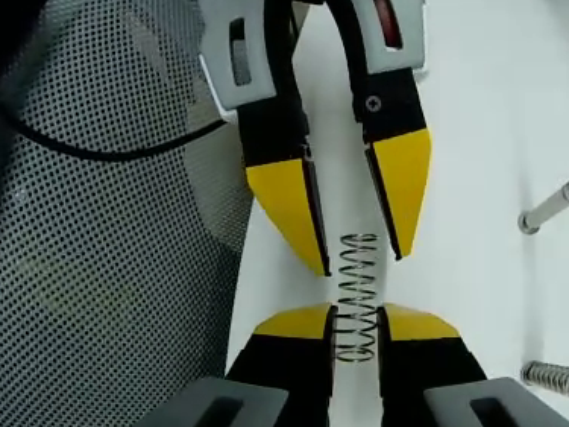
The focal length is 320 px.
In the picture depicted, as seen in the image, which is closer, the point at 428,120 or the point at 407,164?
the point at 407,164

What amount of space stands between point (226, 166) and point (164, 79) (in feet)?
0.247

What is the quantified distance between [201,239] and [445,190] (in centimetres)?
16.7

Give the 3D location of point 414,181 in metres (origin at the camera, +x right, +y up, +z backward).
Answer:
(0.045, 0.011, -0.105)

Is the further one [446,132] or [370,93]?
[446,132]

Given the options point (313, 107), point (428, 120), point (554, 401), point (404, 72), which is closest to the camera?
point (404, 72)

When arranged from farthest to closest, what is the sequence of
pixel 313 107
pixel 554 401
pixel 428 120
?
pixel 313 107 → pixel 428 120 → pixel 554 401

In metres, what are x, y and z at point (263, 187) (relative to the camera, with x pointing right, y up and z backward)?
(-0.008, 0.009, -0.117)

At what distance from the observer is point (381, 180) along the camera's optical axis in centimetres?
10.8

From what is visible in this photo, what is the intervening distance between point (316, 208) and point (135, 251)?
121 millimetres

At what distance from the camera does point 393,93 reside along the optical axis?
99 mm

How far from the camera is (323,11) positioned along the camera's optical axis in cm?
27.8

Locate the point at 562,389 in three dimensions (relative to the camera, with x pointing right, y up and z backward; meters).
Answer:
(0.127, -0.097, -0.097)

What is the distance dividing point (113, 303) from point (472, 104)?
284mm

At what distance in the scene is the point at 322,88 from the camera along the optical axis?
243 mm

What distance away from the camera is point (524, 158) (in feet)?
0.598

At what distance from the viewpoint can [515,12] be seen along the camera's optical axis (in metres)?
0.227

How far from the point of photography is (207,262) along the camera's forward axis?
8.67 inches

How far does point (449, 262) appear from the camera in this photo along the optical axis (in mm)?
177

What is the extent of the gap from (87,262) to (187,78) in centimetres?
13.0

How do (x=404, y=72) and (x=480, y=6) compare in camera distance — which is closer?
(x=404, y=72)

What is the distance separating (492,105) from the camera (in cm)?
20.1
